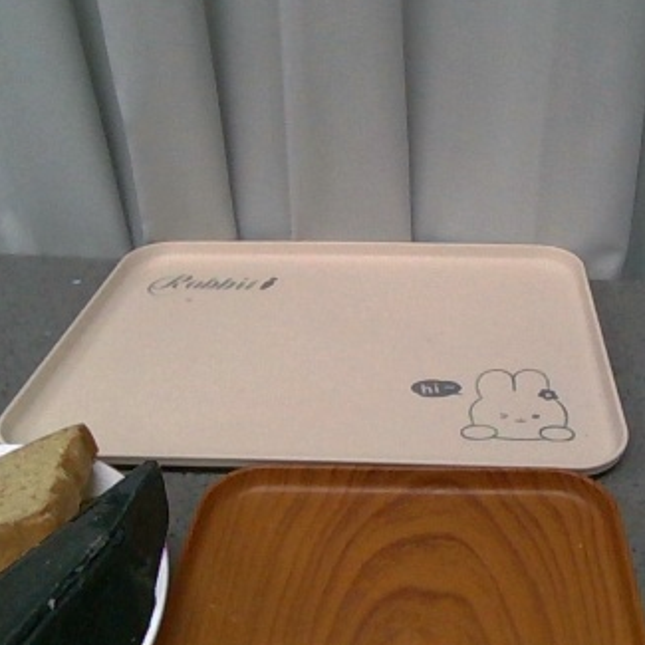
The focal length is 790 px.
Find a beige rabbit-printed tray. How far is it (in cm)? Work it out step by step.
Position in the image: (223, 352)
Edge pixels: (51, 350), (605, 358)
Size in pixels = sqrt((605 - 51)**2 + (358 - 350)**2) = 554 px
Physical size ~ 37.9 cm
Distance = focal length * physical size / size in pixels = 790 * 37.9 / 554 = 54.0 cm
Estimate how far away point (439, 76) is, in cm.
58.6
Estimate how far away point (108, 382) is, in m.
0.528
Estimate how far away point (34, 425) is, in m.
0.491
